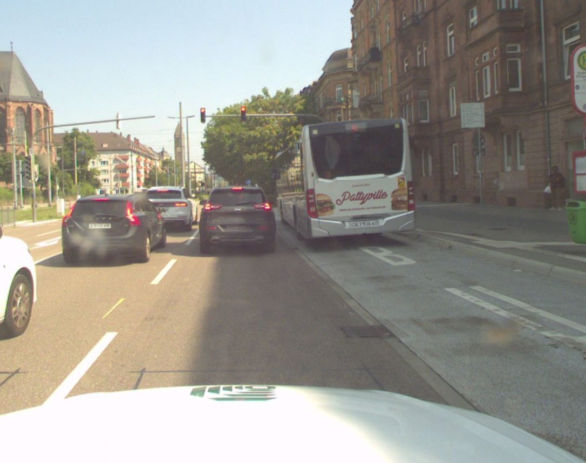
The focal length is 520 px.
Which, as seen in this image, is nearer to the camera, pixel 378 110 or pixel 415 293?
pixel 415 293

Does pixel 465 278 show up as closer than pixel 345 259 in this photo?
Yes

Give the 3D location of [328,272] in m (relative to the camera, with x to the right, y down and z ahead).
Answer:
(0.57, 0.72, 9.72)

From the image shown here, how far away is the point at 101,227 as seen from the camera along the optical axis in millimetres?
10325

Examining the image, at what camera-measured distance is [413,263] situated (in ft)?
33.7

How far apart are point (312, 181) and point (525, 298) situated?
20.4 feet

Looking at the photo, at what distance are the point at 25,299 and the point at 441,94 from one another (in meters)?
31.9

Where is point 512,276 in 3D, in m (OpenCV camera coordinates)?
(3.22, 0.64, 8.47)

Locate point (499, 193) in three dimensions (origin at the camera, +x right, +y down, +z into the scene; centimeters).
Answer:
(984, -190, 2692)

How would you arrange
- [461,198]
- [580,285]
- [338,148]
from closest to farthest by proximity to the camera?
1. [580,285]
2. [338,148]
3. [461,198]

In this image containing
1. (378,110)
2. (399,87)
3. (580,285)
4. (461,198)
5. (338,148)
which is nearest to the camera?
(580,285)

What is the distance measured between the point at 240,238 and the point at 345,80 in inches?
2305

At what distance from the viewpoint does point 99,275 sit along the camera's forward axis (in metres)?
9.39

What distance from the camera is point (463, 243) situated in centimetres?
1143

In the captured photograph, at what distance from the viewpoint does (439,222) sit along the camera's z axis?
1924 centimetres

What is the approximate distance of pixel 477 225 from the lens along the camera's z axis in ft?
58.2

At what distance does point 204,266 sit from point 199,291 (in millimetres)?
2741

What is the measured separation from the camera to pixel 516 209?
76.0ft

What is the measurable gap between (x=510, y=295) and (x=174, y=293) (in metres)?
4.52

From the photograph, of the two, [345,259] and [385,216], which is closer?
[345,259]

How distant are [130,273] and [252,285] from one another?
2.61 meters

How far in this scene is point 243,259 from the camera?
1159 centimetres

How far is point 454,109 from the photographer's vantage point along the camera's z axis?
108 feet
